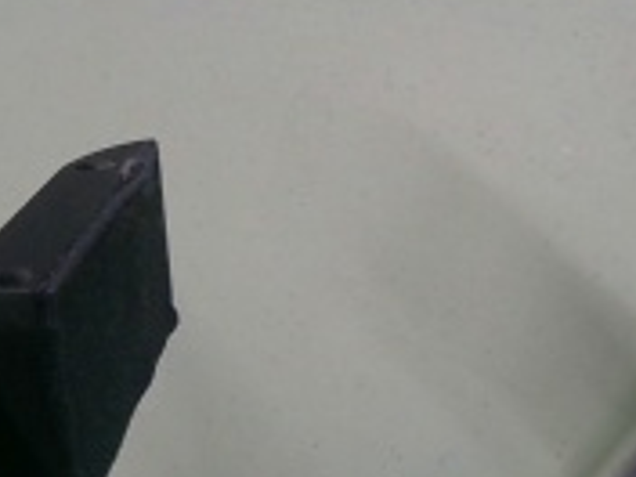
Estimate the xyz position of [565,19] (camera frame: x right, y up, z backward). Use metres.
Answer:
(0.051, 0.045, -0.157)

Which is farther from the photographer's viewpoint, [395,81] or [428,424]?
[395,81]

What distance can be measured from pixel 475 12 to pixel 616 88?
0.036 meters

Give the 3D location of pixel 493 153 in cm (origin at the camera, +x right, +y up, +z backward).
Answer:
(3.4, 1.7, -15.0)

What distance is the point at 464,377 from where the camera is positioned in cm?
13.4

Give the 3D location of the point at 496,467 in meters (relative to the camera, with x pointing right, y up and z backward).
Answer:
(0.029, -0.037, -0.126)

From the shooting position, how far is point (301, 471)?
138 mm

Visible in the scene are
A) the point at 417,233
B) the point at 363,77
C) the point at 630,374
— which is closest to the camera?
the point at 630,374

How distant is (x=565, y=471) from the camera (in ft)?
0.399

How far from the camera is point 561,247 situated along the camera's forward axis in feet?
0.451

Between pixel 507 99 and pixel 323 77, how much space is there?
0.042 meters

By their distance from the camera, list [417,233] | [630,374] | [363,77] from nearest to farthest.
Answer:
[630,374] → [417,233] → [363,77]

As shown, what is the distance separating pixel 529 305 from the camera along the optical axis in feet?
0.443

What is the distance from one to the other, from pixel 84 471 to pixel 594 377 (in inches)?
3.27

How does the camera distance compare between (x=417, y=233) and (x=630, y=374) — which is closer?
(x=630, y=374)

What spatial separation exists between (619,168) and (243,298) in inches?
2.98

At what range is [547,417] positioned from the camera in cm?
12.6

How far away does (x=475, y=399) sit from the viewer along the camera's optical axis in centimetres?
13.2

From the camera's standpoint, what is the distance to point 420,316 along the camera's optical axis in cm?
14.2

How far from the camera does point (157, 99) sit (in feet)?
0.621

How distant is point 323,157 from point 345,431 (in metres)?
0.057

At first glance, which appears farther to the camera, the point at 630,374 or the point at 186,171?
the point at 186,171

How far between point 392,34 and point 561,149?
0.160 ft
